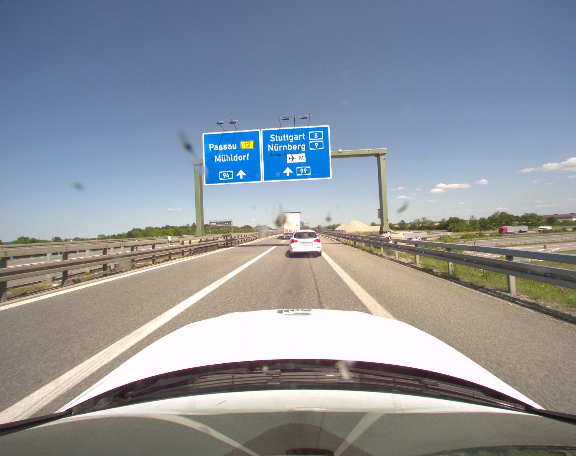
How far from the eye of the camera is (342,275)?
6.84 m

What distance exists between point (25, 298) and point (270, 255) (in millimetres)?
9110

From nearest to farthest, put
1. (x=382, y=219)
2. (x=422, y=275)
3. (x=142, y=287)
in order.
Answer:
1. (x=142, y=287)
2. (x=422, y=275)
3. (x=382, y=219)

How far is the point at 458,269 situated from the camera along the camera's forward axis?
6882 mm

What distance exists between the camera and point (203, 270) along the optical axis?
27.0 feet

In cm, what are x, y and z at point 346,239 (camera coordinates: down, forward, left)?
(119, 2354, -634)

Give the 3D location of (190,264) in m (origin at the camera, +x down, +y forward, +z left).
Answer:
(1.63, 10.16, 4.51)

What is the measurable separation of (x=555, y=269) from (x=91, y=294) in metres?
9.79

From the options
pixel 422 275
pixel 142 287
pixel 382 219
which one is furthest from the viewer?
pixel 382 219

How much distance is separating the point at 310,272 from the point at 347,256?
175 inches

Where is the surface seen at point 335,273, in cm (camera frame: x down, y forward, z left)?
(148, 715, -158)

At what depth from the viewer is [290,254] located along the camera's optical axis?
11.2 meters

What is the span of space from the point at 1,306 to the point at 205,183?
44.1 feet

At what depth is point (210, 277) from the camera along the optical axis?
7038 millimetres

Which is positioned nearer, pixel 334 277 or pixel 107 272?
pixel 334 277

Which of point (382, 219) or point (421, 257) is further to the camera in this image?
point (382, 219)

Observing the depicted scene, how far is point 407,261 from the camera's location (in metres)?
9.51

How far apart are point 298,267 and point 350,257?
3703 millimetres

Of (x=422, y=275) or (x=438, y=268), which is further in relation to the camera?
(x=438, y=268)

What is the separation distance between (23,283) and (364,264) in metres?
12.7

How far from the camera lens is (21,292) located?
6438mm

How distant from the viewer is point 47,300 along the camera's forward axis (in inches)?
201

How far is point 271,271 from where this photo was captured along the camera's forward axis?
7.85m
